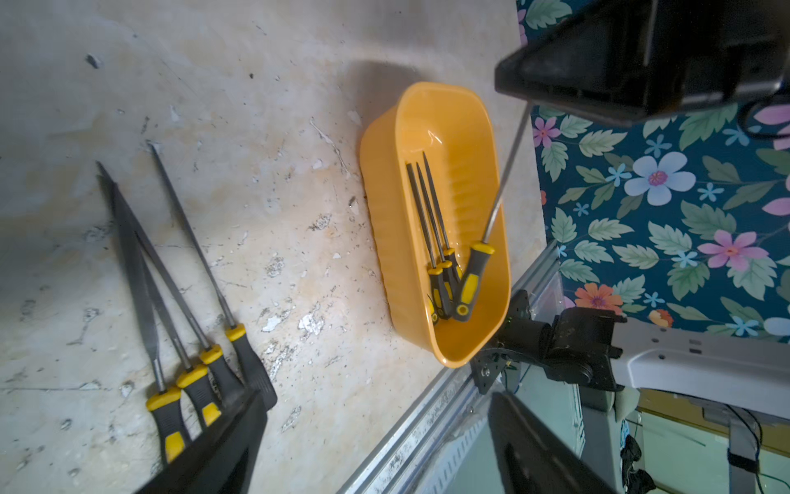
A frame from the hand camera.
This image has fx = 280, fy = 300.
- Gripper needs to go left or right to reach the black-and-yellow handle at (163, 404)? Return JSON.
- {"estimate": "left"}
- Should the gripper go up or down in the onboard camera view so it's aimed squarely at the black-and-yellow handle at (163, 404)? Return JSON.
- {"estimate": "down"}
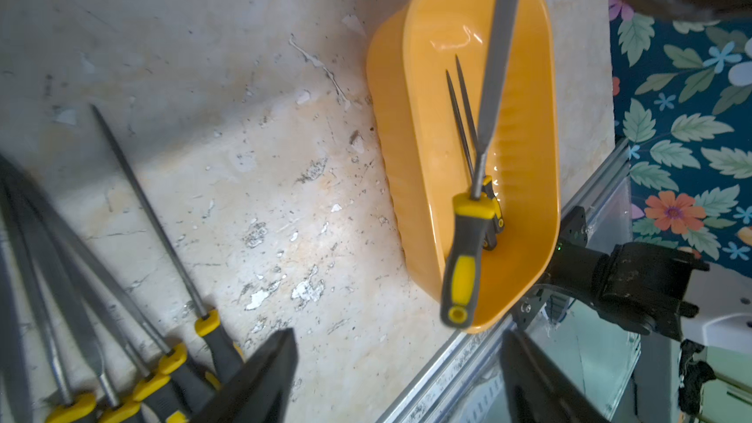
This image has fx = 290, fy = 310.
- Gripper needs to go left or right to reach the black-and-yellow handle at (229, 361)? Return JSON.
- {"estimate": "left"}
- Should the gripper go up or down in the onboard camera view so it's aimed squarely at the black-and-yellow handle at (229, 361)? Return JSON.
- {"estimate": "down"}
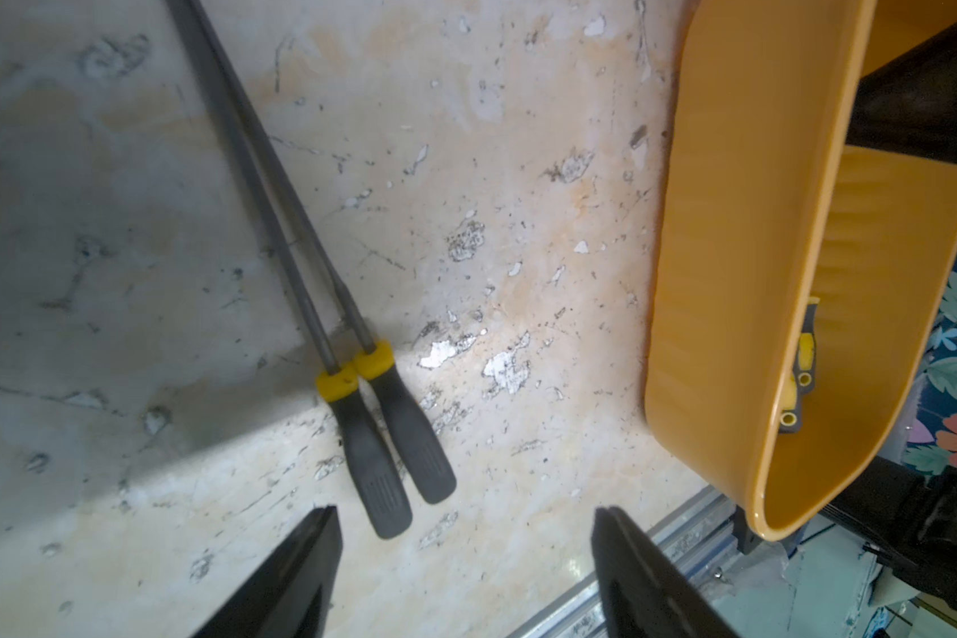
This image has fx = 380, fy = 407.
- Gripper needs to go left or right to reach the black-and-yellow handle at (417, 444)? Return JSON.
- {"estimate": "left"}
